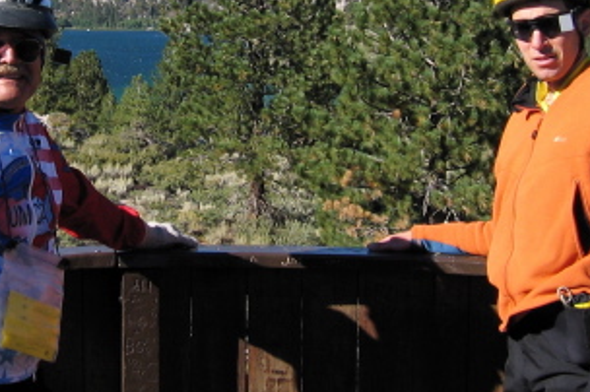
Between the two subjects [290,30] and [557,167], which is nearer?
[557,167]

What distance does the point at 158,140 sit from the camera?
40.6 meters

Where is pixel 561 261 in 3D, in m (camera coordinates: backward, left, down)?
(-2.72, -0.65, 0.16)

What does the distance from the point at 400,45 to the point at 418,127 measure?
1.29 meters

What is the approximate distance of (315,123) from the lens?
59.0 ft

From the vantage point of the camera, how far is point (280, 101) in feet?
72.2

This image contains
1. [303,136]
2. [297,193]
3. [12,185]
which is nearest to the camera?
[12,185]

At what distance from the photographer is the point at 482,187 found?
50.8 feet

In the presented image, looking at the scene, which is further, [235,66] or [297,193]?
[297,193]

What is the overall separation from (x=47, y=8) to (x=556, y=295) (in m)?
1.43

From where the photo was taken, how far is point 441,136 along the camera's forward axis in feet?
52.8

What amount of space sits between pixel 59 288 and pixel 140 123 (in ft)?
135

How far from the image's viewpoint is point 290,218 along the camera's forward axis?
25044 mm

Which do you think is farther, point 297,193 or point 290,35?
point 297,193

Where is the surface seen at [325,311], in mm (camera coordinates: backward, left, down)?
(-3232, -86, 342)

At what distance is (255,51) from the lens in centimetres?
2404

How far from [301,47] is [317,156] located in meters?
6.66

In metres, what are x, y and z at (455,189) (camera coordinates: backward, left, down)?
(-15.83, -2.30, -0.11)

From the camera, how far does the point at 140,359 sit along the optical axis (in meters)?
3.11

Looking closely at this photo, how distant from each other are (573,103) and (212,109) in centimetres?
2163

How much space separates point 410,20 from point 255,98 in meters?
8.26

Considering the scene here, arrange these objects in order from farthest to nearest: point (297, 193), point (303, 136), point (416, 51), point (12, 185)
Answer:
point (297, 193), point (303, 136), point (416, 51), point (12, 185)

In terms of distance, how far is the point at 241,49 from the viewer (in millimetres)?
24021
